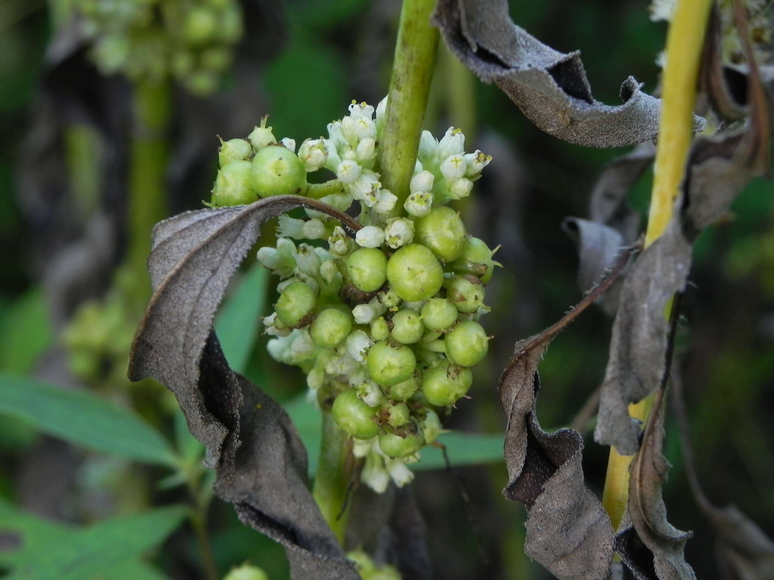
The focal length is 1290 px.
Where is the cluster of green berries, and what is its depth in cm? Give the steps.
Pixel: (373, 284)
Edges: (330, 126), (410, 478)
Apparent span = sqrt((410 - 330)^2 + (478 - 126)^2) = 361 px
Real span: about 2.5 cm
Distance = focal length * real span / apparent span = 1290 * 2.5 / 361 = 8.9 cm
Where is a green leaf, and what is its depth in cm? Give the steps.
Pixel: (428, 454)
Edges: (293, 423), (502, 457)
Apparent span = sqrt((502 - 293)^2 + (457 - 423)^2) = 212 px
Real span: about 1.9 cm
Distance = focal length * real span / apparent span = 1290 * 1.9 / 212 = 11.6 cm
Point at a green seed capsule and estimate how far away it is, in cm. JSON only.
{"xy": [415, 273], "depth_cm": 8.4}
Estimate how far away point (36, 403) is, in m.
0.13
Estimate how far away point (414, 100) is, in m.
0.08
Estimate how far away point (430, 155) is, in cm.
9.1
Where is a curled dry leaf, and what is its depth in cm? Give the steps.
Pixel: (675, 266)
Edges: (598, 439), (740, 19)
Apparent span = sqrt((740 - 598)^2 + (439 - 19)^2) = 443 px
Real span: about 2.7 cm
Distance = focal length * real span / apparent span = 1290 * 2.7 / 443 = 7.9 cm
